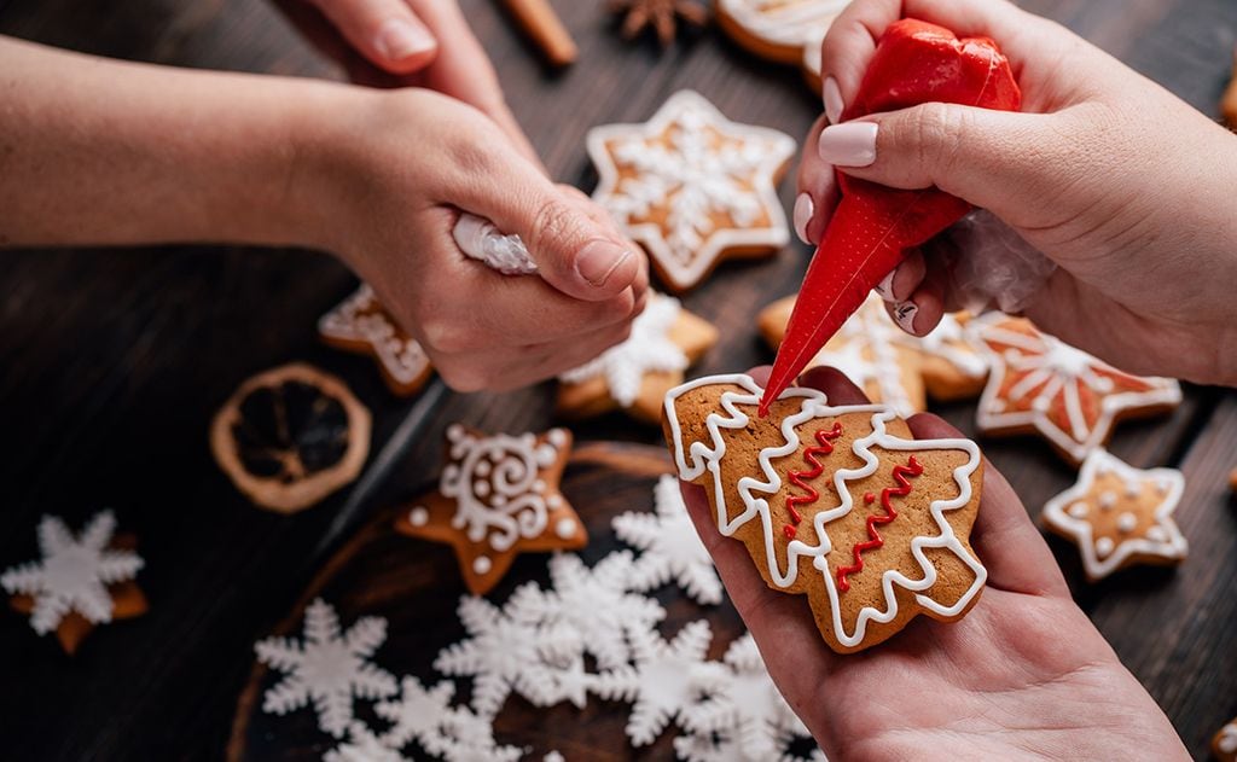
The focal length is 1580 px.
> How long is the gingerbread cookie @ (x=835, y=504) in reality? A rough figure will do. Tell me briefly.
Around 104 millimeters, longest side.
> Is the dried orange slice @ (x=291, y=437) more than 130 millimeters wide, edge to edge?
no
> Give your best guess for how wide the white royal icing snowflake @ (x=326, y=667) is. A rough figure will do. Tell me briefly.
43 millimeters wide.
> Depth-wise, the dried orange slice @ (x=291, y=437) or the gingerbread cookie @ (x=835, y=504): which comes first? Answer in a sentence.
The gingerbread cookie is nearer the lens.
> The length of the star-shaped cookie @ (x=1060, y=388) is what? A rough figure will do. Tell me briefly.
Somewhere around 72 millimeters.
